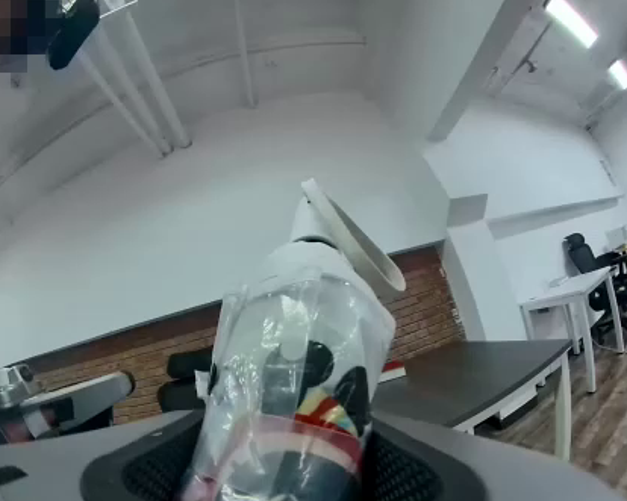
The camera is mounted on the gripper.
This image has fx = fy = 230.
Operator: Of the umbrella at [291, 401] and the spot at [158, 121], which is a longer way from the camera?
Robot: The spot at [158, 121].
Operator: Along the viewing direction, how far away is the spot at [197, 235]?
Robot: 4.8 ft.
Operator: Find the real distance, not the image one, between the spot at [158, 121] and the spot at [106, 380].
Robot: 7.1 ft.
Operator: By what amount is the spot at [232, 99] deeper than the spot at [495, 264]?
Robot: 1.1 ft.
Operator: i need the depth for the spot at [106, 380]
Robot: 0.4 ft.
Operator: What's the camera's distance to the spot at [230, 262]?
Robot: 4.6 ft.
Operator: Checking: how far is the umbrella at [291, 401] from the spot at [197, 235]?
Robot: 5.3 ft.
